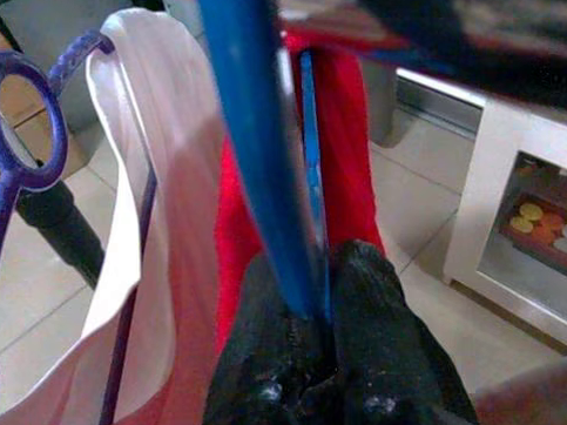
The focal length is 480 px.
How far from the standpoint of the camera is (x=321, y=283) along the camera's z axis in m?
0.068

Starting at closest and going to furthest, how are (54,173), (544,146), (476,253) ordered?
(54,173) < (544,146) < (476,253)

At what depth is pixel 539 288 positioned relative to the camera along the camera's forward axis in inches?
32.10

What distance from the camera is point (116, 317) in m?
0.180

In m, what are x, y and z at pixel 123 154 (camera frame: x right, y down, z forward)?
(-0.070, -0.025, 0.209)

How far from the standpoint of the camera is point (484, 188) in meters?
0.721

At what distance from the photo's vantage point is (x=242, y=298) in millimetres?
75

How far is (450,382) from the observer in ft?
0.207

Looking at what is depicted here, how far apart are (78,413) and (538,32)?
162mm

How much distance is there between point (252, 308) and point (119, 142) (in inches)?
6.34

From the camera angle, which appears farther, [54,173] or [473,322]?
[473,322]

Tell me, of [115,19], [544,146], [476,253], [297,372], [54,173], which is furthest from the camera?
[476,253]

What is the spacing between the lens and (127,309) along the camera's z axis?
0.606 ft

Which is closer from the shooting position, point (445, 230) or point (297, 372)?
point (297, 372)

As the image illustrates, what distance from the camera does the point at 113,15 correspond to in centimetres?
21.6

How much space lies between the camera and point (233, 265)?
11.3 cm

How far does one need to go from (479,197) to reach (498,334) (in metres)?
0.284

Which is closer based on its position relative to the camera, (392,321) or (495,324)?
(392,321)

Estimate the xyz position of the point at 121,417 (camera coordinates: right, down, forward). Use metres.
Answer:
(-0.057, 0.072, 0.165)

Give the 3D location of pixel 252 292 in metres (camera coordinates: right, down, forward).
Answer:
(-0.005, 0.012, 0.073)

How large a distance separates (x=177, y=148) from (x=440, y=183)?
0.938m

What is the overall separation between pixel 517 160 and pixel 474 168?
62 mm

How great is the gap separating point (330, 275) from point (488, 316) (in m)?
0.906
